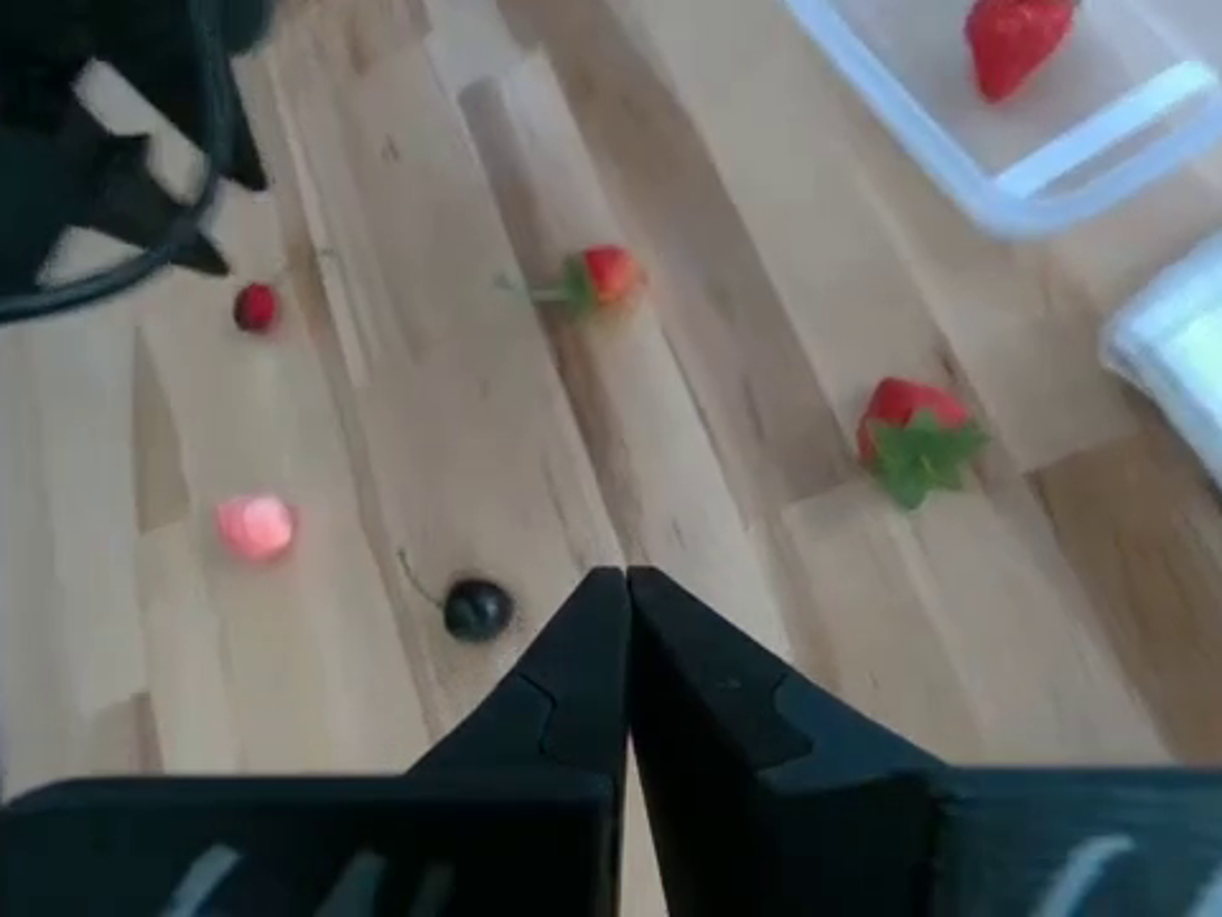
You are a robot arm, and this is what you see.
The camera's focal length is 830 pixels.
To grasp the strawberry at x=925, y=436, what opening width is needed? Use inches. roughly 1.3 inches
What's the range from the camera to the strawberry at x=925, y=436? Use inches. roughly 9.8 inches
